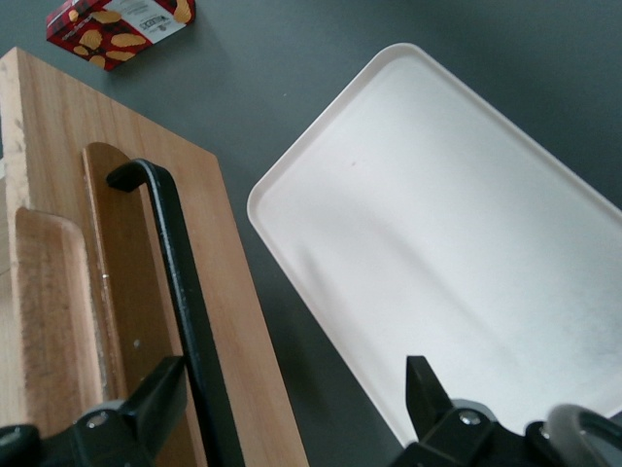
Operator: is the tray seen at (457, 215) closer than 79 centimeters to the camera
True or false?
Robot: True
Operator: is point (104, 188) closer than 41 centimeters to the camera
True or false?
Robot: True
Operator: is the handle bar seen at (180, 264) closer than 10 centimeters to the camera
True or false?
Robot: False
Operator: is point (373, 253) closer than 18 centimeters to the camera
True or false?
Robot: False
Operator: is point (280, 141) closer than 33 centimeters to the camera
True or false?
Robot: False
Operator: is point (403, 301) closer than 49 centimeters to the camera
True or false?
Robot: True
